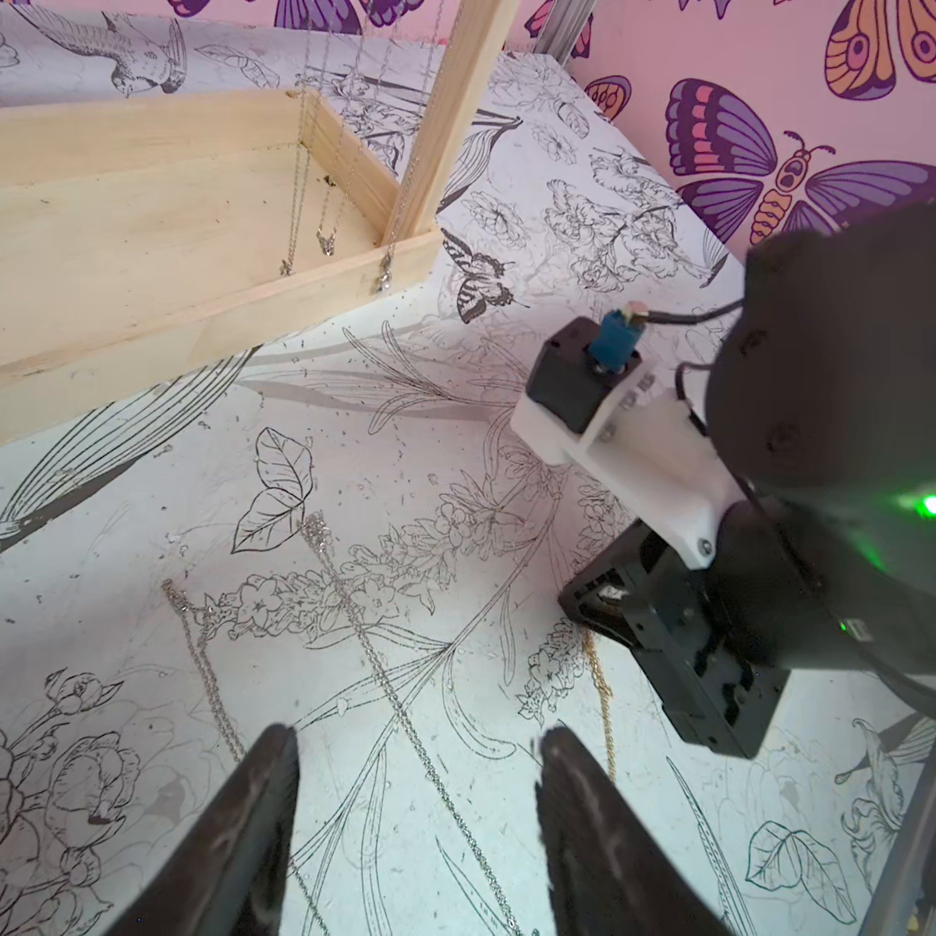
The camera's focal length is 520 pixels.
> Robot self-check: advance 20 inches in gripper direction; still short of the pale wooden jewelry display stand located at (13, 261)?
no
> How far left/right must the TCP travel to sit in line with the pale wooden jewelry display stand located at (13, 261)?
Close to 209 millimetres left.
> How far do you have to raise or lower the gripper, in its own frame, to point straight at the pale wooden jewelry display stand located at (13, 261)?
Shift 51 millimetres up.
